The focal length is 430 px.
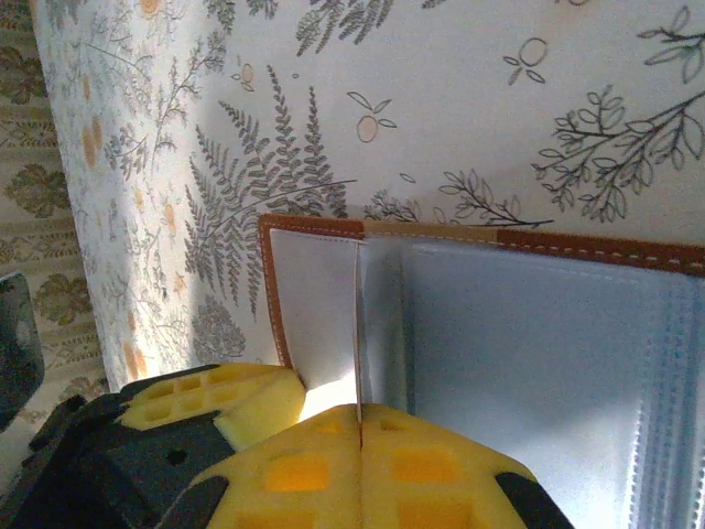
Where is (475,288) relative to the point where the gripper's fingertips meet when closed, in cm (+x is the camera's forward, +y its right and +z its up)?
(1.5, 2.9, 3.0)

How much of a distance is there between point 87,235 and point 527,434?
19.37 inches

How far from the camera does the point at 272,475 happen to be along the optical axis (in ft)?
0.228

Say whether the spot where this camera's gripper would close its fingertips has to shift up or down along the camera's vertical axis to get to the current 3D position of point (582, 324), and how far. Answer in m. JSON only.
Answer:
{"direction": "up", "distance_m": 0.023}

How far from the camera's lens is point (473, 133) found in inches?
4.09

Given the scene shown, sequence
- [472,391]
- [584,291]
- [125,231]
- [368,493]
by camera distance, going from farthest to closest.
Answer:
[125,231]
[472,391]
[584,291]
[368,493]

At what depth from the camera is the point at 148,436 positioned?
0.136m

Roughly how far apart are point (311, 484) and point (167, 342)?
0.906 feet

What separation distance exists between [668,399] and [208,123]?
7.95 inches

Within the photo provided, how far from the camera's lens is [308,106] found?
148 millimetres

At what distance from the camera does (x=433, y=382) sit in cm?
12.5

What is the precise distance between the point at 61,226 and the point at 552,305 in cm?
63.4

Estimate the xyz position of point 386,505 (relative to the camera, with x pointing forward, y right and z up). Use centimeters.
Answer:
(5.7, 0.4, -3.2)

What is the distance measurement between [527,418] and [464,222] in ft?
0.166

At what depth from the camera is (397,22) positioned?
0.114 m

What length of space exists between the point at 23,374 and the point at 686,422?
18.9cm

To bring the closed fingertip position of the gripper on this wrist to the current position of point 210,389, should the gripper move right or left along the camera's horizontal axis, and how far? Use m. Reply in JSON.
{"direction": "left", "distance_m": 0.056}

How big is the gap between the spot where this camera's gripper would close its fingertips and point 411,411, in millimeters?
44

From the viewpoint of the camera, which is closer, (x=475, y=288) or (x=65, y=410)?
(x=475, y=288)

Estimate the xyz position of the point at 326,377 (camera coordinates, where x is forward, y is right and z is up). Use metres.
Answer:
(0.161, -0.011, -0.042)

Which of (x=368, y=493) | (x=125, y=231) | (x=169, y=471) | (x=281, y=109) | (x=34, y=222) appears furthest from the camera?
(x=34, y=222)

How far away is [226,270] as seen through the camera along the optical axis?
0.219 meters

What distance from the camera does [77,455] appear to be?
0.463 ft

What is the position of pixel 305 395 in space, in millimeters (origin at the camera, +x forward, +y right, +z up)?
(174, -20, -53)

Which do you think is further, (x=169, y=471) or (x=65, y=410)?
(x=65, y=410)

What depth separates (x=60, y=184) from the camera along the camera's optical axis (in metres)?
0.556

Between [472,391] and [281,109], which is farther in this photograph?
[281,109]
